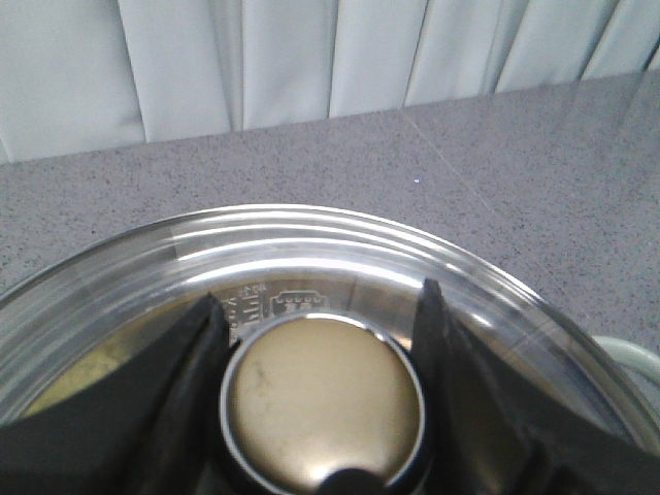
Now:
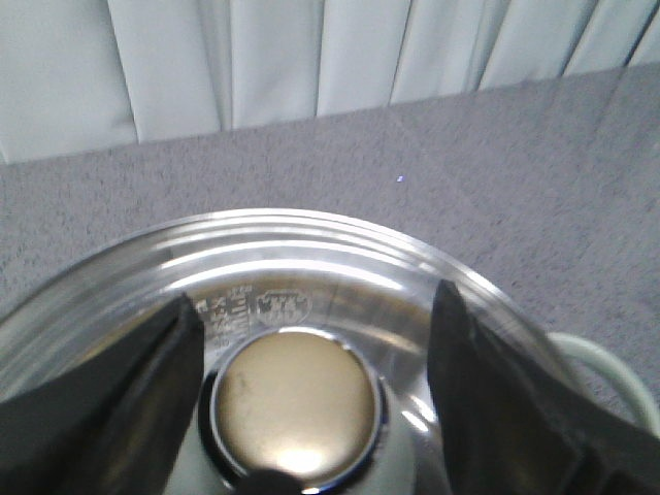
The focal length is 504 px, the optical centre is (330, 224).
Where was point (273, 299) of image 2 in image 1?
[288, 300]
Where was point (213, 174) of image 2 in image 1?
[223, 175]
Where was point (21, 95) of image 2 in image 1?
[25, 90]
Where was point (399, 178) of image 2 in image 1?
[416, 181]
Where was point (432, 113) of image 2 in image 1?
[448, 116]
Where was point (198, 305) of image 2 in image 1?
hidden
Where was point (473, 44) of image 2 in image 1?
[491, 45]
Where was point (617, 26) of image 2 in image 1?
[637, 28]
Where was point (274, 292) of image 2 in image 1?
[289, 292]
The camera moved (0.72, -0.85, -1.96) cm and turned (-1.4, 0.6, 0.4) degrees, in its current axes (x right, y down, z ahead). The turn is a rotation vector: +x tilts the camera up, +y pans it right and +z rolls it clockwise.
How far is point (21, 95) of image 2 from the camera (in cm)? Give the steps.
Same point in image 1: (25, 90)
Lens distortion: small
With the camera's turn undone = (25, 90) rotated by (1.4, -0.6, -0.4) degrees = (15, 78)
Shift in y = 78 - 95 = -17 px
Pixels from centre = 78 - 224 = -146 px
Depth = (focal length × move down - pixels from centre × move ahead) / shift = (504 × (-0.85) - (-146) × (-1.96)) / (-17) = (-428.4 - 286.16) / (-17) = -714.56 / (-17) = 42.0 cm
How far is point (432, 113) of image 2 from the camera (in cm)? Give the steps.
Same point in image 1: (448, 116)
Lens distortion: small
With the camera's turn undone = (448, 116) rotated by (1.4, -0.6, -0.4) degrees = (442, 103)
Shift in x = 442 - 432 = 10 px
Pixels from centre = 442 - 330 = 112 px
Depth = (focal length × move right - pixels from centre × move ahead) / shift = (504 × 0.72 - 112 × (-1.96)) / 10 = (362.88 - (-219.52)) / 10 = 582.4 / 10 = 58.2 cm
